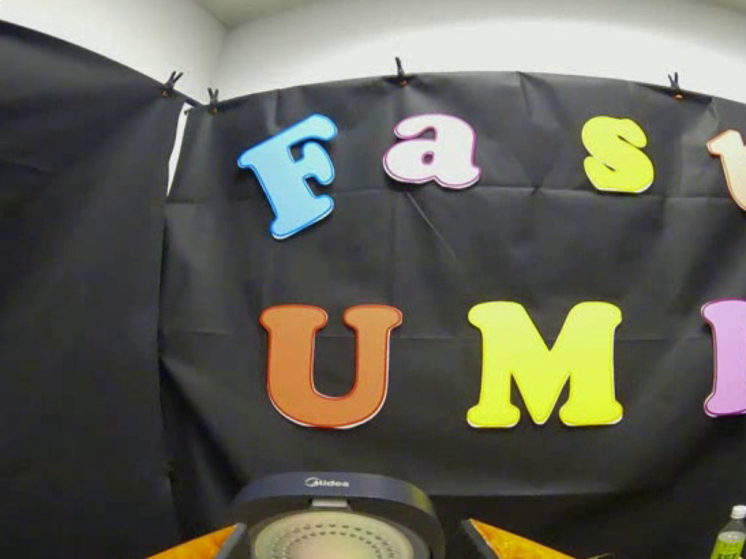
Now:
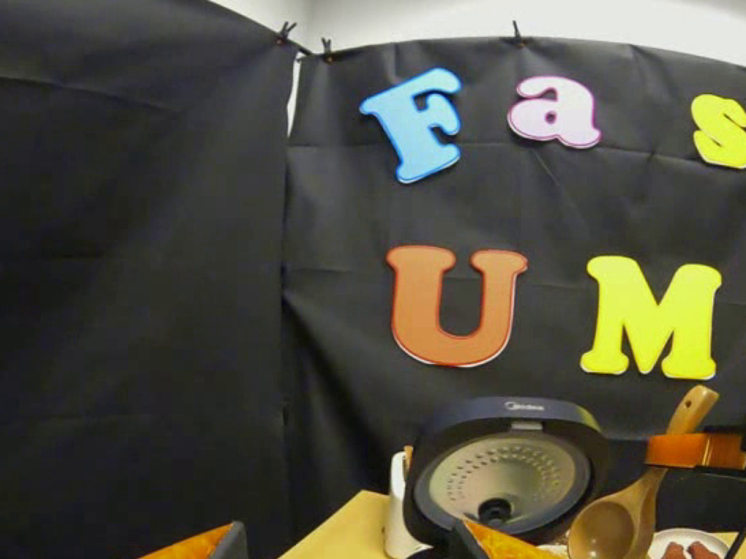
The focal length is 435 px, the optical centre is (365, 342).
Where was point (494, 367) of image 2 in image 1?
[372, 427]
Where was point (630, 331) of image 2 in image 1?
[520, 381]
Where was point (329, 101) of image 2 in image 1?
[211, 154]
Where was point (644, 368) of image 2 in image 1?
[539, 419]
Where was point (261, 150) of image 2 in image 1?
[138, 210]
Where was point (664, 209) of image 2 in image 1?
[553, 245]
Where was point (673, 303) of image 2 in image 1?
[567, 346]
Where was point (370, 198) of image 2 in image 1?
[246, 256]
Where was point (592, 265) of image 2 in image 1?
[473, 313]
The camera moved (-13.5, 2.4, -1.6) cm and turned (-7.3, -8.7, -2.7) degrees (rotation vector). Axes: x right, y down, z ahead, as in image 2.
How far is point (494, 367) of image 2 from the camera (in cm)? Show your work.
Same point in image 1: (372, 427)
Lens distortion: too large to triangulate
Depth ≈ 94.0 cm
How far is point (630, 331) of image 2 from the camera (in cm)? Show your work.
Same point in image 1: (520, 381)
Lens distortion: too large to triangulate
Depth ≈ 82.5 cm
